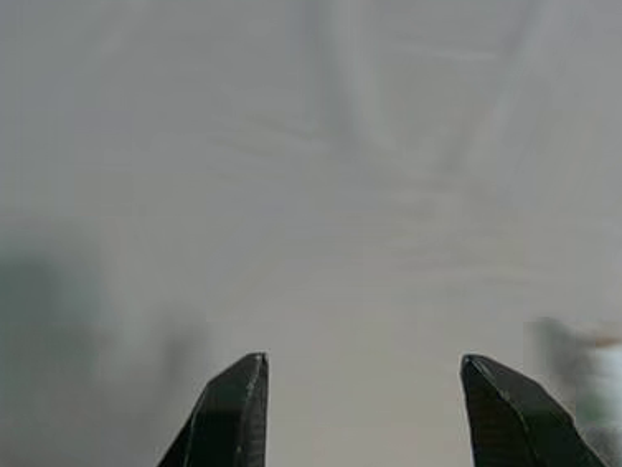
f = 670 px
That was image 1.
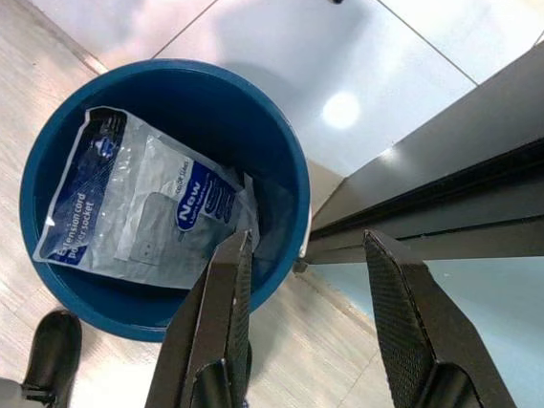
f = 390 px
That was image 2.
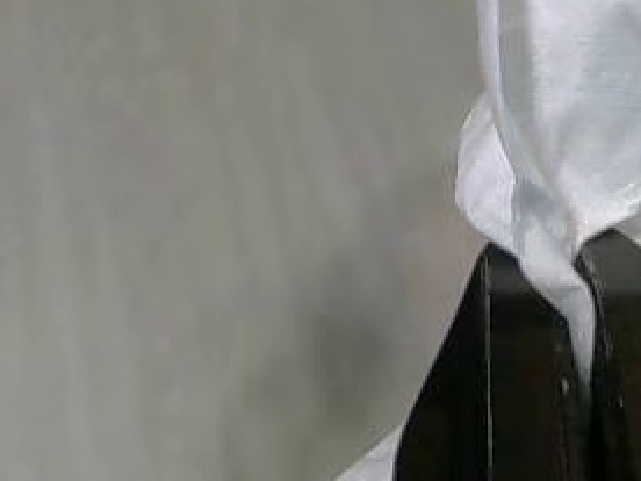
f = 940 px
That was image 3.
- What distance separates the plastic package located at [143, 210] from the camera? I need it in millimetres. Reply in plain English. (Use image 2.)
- The plastic package located at [143, 210] sits about 464 mm away.
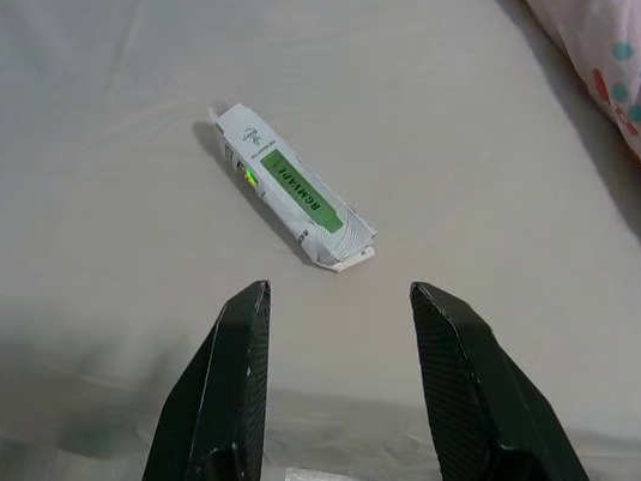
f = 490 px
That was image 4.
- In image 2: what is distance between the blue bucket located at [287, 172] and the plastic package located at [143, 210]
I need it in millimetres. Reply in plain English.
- It's about 175 mm.
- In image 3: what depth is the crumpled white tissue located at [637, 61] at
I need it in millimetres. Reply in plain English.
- About 101 mm.
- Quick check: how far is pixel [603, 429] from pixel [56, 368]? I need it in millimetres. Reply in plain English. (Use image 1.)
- About 249 mm, straight-line.
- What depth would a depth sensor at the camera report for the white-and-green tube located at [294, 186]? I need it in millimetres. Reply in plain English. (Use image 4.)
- It's roughly 339 mm from the lens.
